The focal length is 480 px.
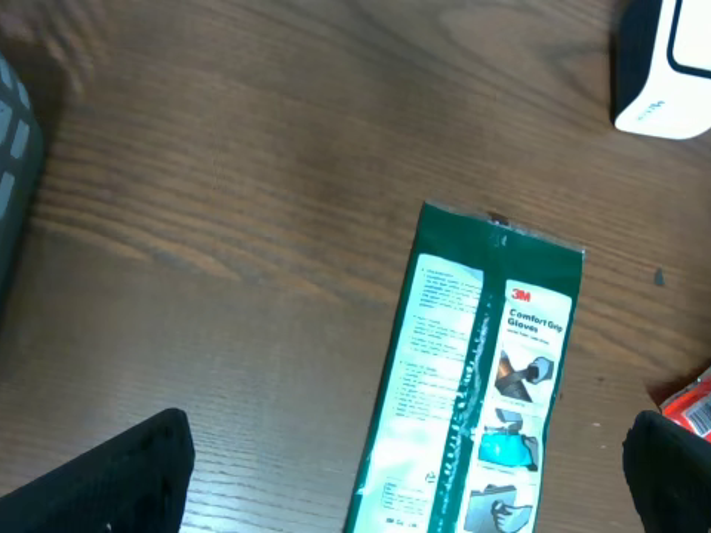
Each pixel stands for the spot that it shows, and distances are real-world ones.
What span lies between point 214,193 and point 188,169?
0.02 m

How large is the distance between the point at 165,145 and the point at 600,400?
1.264 feet

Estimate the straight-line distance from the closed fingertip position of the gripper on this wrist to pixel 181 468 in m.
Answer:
0.04

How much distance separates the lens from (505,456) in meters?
0.34

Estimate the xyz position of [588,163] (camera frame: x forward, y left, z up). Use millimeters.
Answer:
(399, -203, 90)

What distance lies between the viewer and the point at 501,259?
1.215 feet

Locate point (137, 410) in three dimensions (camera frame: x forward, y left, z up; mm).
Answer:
(329, 142, -95)

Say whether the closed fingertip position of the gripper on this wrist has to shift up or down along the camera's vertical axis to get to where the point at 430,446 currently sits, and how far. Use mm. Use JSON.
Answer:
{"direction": "down", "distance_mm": 93}

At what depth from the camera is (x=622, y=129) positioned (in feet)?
1.34

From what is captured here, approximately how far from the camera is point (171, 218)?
0.35m

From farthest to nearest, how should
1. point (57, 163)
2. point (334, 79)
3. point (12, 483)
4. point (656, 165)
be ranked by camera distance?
1. point (656, 165)
2. point (334, 79)
3. point (57, 163)
4. point (12, 483)

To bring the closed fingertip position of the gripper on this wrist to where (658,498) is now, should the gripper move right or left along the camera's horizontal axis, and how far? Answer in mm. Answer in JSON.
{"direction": "right", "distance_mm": 44}

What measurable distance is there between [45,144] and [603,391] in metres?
0.45

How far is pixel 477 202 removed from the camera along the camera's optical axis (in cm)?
38.1

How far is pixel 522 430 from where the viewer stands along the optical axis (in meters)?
0.34

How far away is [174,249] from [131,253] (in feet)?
0.09

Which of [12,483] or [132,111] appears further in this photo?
[132,111]

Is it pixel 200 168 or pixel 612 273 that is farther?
pixel 612 273

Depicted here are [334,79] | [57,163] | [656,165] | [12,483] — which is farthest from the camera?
[656,165]

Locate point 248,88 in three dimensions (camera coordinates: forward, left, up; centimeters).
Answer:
(37.0, 8.0, 13.4)

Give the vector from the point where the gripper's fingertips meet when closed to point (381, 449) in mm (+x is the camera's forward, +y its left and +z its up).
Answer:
(241, -10, -94)

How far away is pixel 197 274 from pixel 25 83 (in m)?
0.17

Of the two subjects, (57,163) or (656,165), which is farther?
(656,165)

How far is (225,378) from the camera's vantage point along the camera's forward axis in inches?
13.33

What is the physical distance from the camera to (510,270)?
0.37 metres

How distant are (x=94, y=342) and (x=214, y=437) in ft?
0.33

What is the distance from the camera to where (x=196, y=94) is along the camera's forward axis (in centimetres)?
36.5
